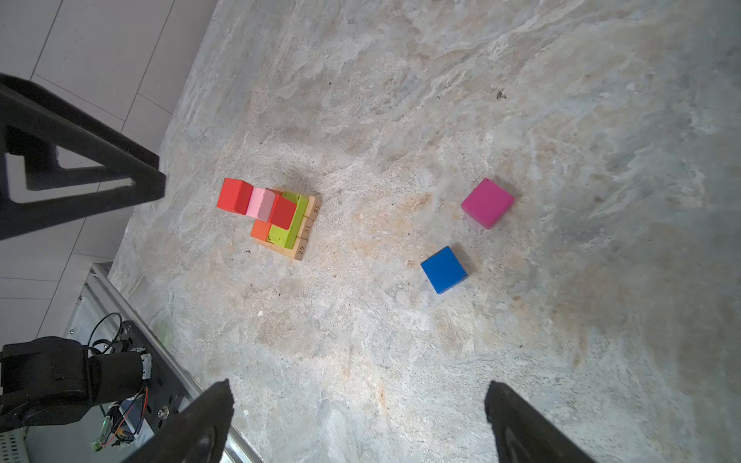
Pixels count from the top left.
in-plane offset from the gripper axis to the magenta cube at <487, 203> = 11.5 cm to the right, 2.0 cm up
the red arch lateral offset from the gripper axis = 7.8 cm to the left
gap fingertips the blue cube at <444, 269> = 15.9 cm
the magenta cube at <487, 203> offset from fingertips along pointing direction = 15.4 cm
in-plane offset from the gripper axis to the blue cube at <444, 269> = 7.9 cm to the right, 3.0 cm down
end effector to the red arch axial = 20.9 cm
